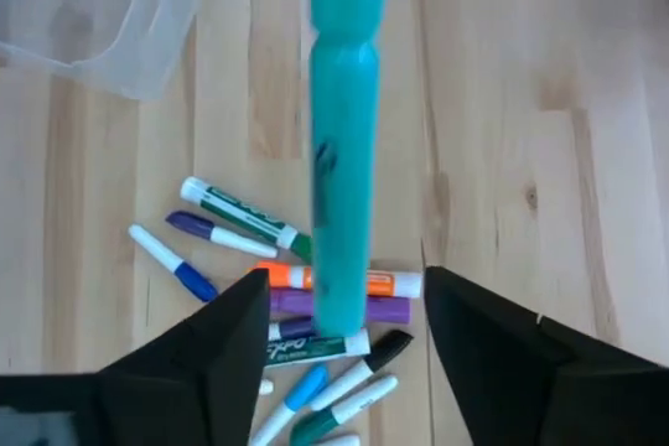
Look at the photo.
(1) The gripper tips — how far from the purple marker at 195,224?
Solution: My estimate: 22.0 cm.
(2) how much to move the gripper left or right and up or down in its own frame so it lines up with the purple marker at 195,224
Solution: Go 10.4 cm left and 5.4 cm down.
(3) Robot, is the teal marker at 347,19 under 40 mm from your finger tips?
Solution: No
